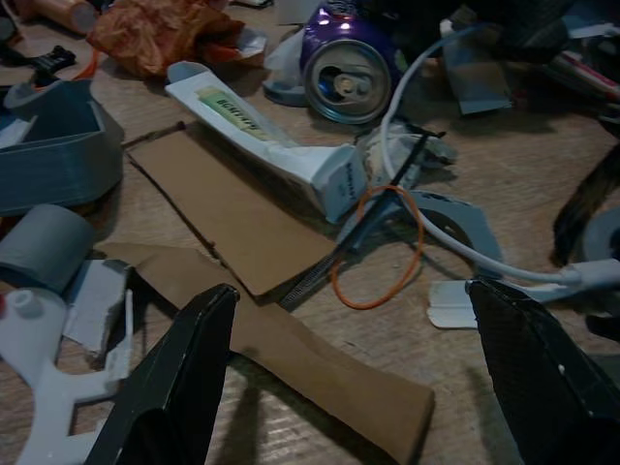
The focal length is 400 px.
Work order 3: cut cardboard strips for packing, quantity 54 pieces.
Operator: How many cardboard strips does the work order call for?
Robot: The work order calls for 54 pieces.
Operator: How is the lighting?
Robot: Dim, with dark shadows
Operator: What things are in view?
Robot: A purple can, brown cardboard pieces, a small white carton, an orange rubber band, a white cable, a crumpled orange wrapper and various plastic parts are on a wooden surface.
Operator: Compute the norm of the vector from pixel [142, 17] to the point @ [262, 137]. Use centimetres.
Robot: 18.3 centimeters
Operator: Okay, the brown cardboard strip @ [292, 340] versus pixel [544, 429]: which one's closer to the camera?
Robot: pixel [544, 429]
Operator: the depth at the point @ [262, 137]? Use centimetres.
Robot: 18.4 centimeters
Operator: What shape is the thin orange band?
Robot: A loose, uneven loop
